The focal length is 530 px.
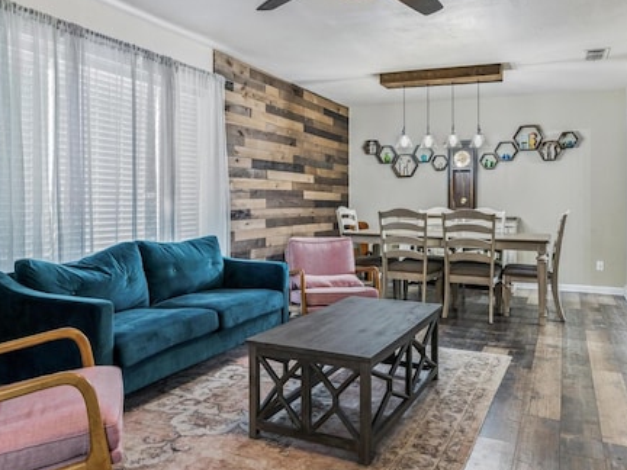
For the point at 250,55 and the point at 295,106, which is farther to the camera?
the point at 295,106

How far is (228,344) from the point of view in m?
3.65

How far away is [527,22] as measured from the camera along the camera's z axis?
13.0 feet

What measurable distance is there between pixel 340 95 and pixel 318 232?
182cm

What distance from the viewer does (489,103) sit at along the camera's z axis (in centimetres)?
684

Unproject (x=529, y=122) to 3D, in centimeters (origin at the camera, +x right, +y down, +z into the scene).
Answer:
(276, -145, 668)

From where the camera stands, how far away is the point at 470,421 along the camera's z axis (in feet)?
8.91

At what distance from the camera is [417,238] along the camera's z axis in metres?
5.14

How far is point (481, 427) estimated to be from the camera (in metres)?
2.65

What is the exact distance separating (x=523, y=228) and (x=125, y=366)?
552 cm

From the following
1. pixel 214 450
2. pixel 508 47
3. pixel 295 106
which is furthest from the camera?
pixel 295 106

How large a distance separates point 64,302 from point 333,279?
2471mm

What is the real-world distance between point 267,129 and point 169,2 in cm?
212

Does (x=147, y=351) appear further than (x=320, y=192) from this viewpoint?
No

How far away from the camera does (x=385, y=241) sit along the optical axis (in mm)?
5281

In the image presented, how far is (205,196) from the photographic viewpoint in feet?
15.1

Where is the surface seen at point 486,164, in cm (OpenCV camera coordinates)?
(229, -93, 690)

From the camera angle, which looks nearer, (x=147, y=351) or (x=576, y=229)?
(x=147, y=351)

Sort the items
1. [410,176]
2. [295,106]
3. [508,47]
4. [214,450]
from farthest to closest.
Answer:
[410,176]
[295,106]
[508,47]
[214,450]

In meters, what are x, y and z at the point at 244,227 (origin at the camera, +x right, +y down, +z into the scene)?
(-0.69, -0.08, 5.27)

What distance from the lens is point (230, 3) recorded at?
3637 millimetres

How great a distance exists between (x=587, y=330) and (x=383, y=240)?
6.43 ft

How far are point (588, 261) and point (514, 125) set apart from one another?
1.92m
